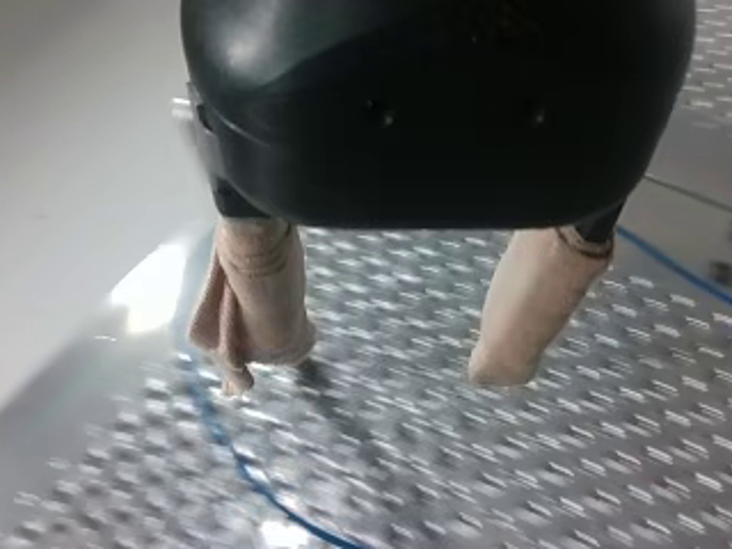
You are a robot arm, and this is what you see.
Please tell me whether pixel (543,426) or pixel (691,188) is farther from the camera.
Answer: pixel (691,188)
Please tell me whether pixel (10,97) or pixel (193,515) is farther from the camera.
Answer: pixel (10,97)
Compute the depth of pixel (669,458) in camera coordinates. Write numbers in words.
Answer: twenty-nine centimetres
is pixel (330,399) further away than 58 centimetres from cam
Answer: nope
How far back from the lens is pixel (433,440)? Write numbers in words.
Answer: thirty centimetres
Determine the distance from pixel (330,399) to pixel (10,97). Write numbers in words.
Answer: thirty-four centimetres
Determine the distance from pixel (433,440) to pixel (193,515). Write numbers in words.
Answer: eleven centimetres
